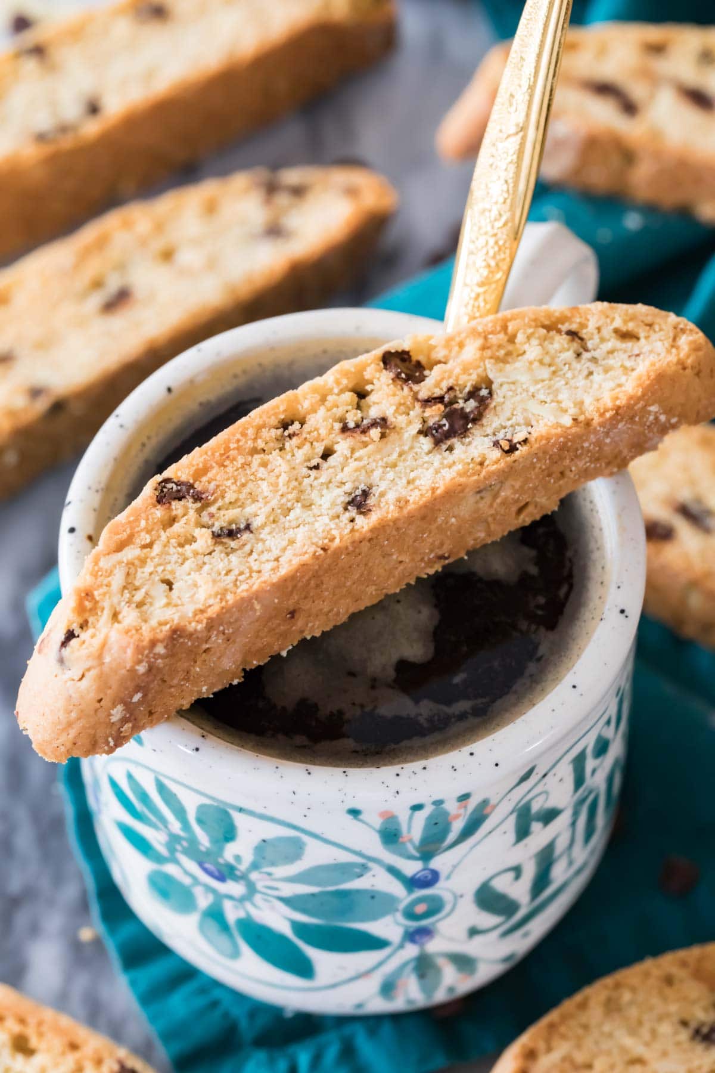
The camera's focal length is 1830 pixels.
What's the actual width across the white speckled ceramic mug? Just about 3.2 inches.
Give your best guess for how wide the mug rim is. 3.3 inches
How long is the chocolate chip in biscotti located at 460,416 from one end to the other? That's around 0.4 inches.
